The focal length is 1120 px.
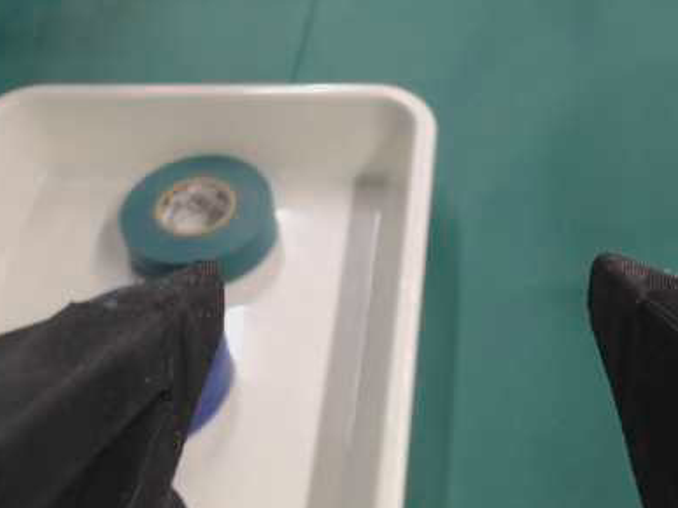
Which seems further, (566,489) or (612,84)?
(612,84)

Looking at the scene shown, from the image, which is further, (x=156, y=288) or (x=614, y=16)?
(x=614, y=16)

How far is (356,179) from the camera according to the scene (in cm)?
54.4

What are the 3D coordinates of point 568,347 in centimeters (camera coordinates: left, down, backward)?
(-9.7, 4.0, -46.7)

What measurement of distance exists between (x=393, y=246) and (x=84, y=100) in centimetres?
17.0

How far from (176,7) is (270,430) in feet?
0.992

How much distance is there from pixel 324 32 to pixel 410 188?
6.87 inches

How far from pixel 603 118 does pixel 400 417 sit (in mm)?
226

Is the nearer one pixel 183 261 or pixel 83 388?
pixel 83 388

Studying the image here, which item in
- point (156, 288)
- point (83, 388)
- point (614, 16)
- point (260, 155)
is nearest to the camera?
point (83, 388)

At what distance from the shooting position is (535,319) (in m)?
0.478

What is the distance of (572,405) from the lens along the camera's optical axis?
1.469 ft

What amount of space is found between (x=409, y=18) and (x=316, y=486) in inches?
11.73

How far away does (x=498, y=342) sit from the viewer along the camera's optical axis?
472 millimetres

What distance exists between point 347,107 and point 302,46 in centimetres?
10.8

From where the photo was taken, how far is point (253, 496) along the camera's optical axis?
43.6 centimetres

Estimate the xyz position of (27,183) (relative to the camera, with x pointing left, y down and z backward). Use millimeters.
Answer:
(154, -35, -556)

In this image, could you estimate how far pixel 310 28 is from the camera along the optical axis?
630 mm

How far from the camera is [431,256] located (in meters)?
0.508

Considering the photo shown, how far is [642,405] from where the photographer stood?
142 millimetres

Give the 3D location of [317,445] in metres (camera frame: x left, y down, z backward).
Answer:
(0.008, 0.077, -0.448)

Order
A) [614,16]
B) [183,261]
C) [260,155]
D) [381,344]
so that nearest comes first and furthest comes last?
[381,344], [183,261], [260,155], [614,16]

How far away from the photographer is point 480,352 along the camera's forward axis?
46.9cm
